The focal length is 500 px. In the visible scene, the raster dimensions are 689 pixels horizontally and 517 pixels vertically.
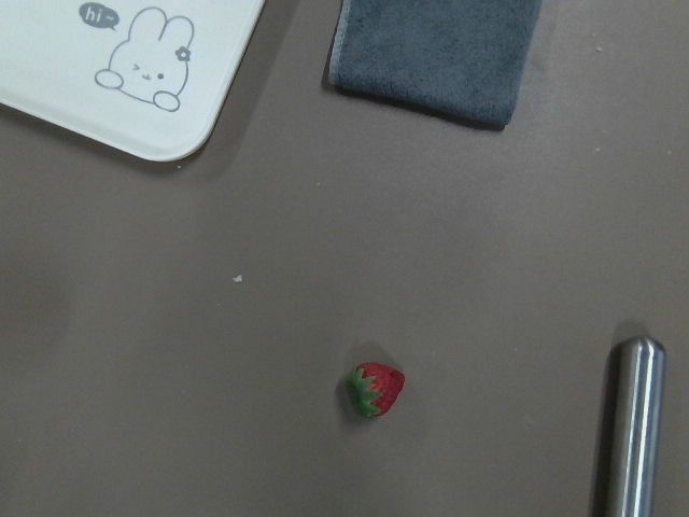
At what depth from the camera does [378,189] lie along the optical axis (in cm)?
32.2

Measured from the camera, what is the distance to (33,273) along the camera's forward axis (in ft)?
1.055

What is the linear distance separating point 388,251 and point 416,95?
0.100 meters

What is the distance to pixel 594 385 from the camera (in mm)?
312

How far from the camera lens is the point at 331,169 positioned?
12.74 inches

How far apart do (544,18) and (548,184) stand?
11.1cm

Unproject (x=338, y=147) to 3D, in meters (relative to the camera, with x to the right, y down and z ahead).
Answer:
(-0.005, -0.072, 0.324)

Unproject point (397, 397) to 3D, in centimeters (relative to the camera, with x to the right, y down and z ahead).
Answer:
(3.3, 8.9, 31.4)

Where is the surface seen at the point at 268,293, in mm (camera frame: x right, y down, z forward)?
(-49, 23, 319)

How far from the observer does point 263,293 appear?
319mm

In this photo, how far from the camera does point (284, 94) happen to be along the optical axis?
0.327 meters

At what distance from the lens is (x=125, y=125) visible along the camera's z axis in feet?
1.066

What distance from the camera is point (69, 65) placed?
329 mm

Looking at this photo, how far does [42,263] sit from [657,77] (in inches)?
16.49

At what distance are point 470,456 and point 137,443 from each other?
8.26 inches

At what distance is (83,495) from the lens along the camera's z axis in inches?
12.29

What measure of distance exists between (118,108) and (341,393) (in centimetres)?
23.5

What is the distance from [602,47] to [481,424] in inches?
10.13
